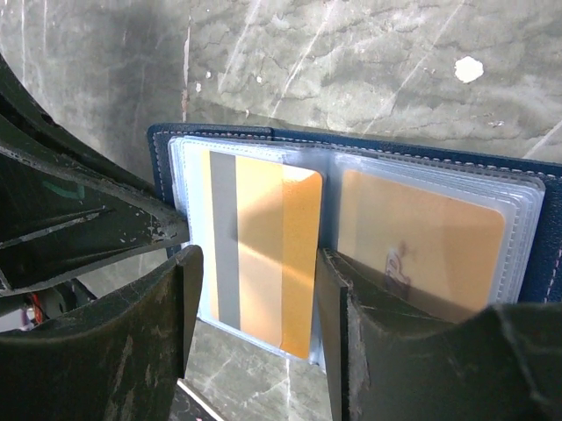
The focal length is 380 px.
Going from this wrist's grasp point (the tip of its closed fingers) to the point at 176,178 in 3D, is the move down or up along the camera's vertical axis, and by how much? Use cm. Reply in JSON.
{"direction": "up", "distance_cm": 3.2}

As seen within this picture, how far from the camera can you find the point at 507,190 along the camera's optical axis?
0.098m

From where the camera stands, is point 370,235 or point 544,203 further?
point 370,235

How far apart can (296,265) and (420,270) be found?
4.7 cm

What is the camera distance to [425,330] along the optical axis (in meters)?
0.071

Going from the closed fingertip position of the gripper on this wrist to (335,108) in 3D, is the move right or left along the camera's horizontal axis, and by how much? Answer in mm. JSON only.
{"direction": "right", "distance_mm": 28}

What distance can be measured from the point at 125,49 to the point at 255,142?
0.341ft

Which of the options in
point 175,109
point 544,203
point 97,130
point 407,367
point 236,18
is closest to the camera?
point 407,367

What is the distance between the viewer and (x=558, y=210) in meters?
0.100

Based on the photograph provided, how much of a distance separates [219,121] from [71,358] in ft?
0.437

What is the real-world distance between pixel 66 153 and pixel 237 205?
0.083 metres

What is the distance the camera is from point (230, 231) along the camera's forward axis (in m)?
0.159

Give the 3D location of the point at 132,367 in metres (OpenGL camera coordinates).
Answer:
(-0.029, -0.031, -0.074)

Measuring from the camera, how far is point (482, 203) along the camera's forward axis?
10.1cm

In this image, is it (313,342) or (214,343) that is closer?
(313,342)

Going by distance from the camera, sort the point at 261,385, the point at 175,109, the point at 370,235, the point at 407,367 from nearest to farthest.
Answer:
the point at 407,367, the point at 370,235, the point at 175,109, the point at 261,385

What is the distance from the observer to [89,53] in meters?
0.217

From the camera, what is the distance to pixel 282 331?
162mm

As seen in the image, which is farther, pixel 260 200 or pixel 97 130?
pixel 97 130

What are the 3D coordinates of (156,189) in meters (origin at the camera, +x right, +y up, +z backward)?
(-0.059, 0.010, -0.179)

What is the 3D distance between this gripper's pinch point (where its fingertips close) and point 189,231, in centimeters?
4.3

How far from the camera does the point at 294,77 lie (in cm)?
14.1

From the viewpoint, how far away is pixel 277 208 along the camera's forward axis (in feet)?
0.462

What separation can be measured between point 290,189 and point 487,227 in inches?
2.46

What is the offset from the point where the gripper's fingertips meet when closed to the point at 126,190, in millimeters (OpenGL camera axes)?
(-58, 26, -14)

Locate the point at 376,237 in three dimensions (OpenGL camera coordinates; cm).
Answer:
(3.1, -0.9, -12.4)

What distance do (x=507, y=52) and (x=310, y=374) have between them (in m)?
0.153
